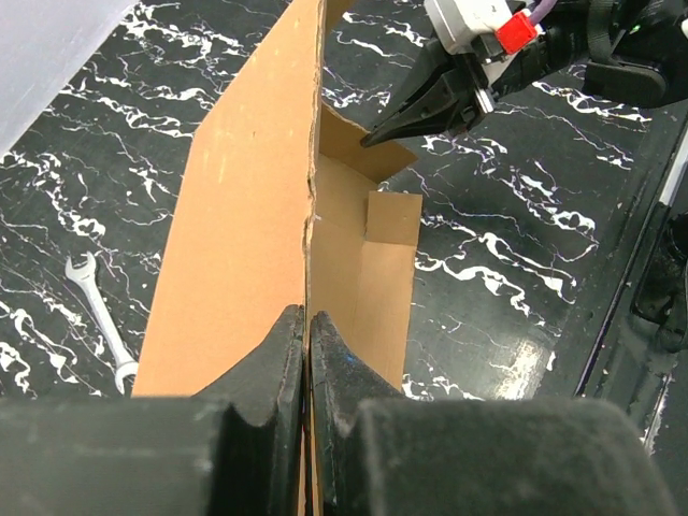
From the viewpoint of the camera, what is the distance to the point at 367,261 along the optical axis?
19.23 inches

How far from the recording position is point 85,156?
580mm

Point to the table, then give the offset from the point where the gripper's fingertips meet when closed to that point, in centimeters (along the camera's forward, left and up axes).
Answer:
(490, 247), offset (36.2, -16.9, 3.0)

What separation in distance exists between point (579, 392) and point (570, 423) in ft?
1.604

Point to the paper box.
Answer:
(233, 238)

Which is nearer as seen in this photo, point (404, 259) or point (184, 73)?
point (404, 259)

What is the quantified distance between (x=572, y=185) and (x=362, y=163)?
24.2cm

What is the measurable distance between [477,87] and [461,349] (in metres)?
0.250

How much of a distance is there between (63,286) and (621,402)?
0.601 m

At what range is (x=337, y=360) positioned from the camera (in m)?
0.098

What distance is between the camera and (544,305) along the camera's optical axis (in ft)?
1.597

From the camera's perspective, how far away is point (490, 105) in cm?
35.8

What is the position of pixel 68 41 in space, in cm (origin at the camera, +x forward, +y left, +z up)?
(61.0, 37.8, 29.7)

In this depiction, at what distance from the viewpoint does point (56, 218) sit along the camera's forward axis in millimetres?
549

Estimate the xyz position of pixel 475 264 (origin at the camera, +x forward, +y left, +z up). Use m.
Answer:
(0.505, -0.140, -0.008)

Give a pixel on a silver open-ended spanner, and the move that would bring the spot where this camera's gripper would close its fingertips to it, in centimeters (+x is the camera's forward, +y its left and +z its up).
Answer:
[106, 328], offset (34.5, 24.9, -5.8)

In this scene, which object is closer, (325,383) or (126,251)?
(325,383)

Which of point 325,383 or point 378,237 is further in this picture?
point 378,237

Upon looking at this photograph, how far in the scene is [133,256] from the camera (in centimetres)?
52.6

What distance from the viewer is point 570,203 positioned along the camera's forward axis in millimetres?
527
